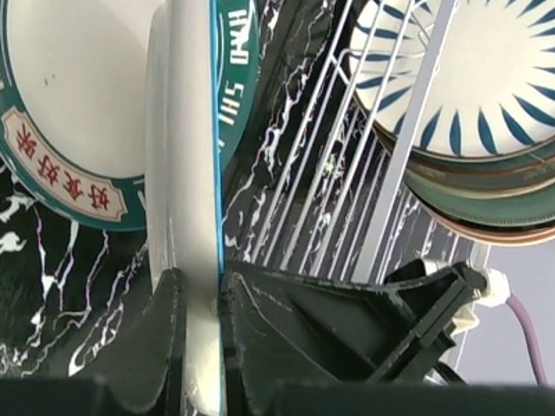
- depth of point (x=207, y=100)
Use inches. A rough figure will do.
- Depth: 5 inches.
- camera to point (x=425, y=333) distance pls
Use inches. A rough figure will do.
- About 10 inches.
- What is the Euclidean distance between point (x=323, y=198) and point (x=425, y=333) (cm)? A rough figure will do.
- About 28 centimeters, straight-line.
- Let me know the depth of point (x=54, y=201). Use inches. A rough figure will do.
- Somewhere near 10 inches.
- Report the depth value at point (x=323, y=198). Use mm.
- Its depth is about 525 millimeters.
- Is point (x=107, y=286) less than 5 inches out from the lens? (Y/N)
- N
